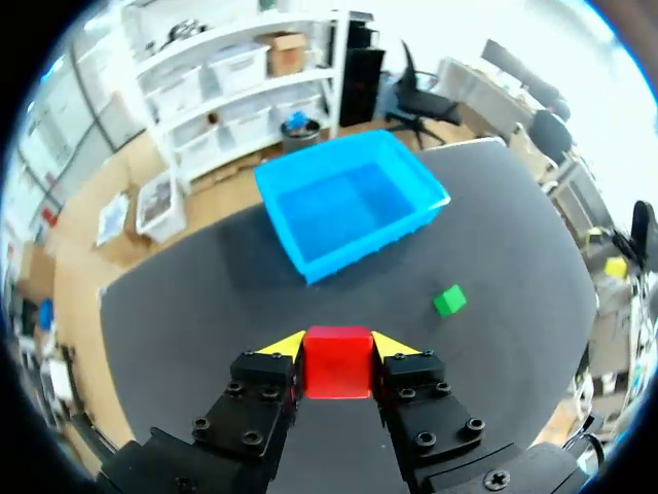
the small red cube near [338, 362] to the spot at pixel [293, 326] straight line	176mm
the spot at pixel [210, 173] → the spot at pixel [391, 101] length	1565mm
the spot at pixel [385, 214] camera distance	333mm
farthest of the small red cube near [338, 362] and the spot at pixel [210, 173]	the spot at pixel [210, 173]
